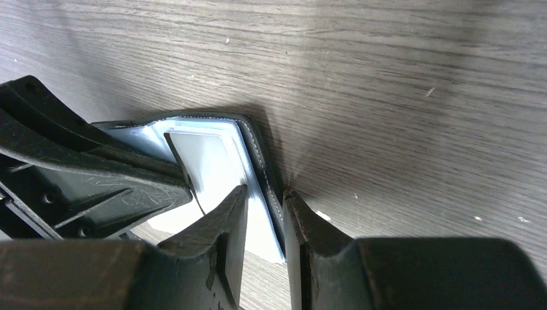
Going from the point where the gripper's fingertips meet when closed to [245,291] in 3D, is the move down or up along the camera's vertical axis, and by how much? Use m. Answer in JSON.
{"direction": "down", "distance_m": 0.108}

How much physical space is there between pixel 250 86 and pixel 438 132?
0.08 m

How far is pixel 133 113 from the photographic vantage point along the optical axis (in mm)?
194

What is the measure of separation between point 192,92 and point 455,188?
126 millimetres

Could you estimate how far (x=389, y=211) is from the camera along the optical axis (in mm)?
120

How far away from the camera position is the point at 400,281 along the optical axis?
0.101ft

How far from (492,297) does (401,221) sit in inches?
3.79

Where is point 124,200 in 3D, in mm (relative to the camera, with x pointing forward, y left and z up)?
(170, 89, -26)

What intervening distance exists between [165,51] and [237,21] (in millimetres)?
52

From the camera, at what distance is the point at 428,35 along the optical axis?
7.8cm

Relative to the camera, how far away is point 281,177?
146mm

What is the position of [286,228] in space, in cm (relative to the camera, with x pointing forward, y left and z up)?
(12.0, -0.7, -3.0)

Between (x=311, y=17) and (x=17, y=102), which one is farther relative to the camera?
(x=17, y=102)

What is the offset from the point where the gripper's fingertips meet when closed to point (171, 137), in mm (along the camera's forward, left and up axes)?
(19, 56, 30)

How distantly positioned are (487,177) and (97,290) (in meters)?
0.11

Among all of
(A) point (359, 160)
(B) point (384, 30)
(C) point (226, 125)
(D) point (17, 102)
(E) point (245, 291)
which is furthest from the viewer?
(E) point (245, 291)

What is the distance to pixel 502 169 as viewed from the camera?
0.284ft

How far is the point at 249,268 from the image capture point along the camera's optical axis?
0.754ft

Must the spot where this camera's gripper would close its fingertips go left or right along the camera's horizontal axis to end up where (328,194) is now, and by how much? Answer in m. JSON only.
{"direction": "right", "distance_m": 0.031}

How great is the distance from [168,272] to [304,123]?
89 millimetres

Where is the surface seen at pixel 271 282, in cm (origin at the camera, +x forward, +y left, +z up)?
(22.2, -0.1, -9.9)

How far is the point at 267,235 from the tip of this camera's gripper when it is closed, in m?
0.03

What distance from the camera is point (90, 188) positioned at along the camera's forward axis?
162 mm

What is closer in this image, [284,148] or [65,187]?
[284,148]

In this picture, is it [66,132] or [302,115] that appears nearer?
[302,115]

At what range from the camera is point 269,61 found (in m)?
0.11

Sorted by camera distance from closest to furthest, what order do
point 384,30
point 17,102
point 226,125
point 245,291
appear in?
point 384,30
point 226,125
point 17,102
point 245,291
